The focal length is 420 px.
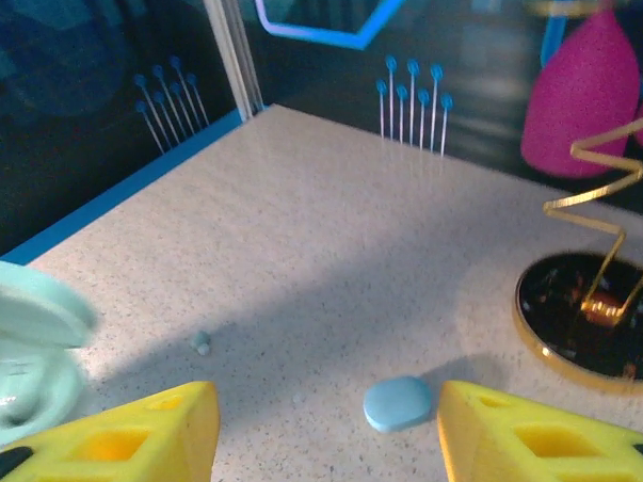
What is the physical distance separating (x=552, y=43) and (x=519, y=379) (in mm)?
358

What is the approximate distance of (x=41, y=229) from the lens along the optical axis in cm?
66.6

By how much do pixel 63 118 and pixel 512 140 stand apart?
651 millimetres

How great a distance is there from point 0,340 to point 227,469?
0.27 metres

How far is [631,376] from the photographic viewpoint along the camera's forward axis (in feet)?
1.14

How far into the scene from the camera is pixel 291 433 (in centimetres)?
37.5

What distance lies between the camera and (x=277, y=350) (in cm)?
43.9

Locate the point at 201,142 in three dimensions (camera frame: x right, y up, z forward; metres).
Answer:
(-0.229, 0.187, 0.796)

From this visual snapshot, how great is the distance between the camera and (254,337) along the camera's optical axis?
0.46 metres

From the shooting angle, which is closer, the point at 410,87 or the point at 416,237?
the point at 416,237

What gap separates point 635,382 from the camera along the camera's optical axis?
1.127 feet

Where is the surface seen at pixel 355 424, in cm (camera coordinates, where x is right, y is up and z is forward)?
(3.1, -16.6, 37.2)

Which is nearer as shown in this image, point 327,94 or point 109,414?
point 109,414

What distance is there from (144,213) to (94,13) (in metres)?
0.30

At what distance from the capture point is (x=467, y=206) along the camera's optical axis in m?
0.55

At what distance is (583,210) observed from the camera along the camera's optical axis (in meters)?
0.52

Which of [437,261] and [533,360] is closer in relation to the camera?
[533,360]

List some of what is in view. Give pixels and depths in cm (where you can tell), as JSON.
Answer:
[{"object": "table", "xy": [331, 234], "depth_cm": 55.3}, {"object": "gold wire stand", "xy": [592, 298]}]
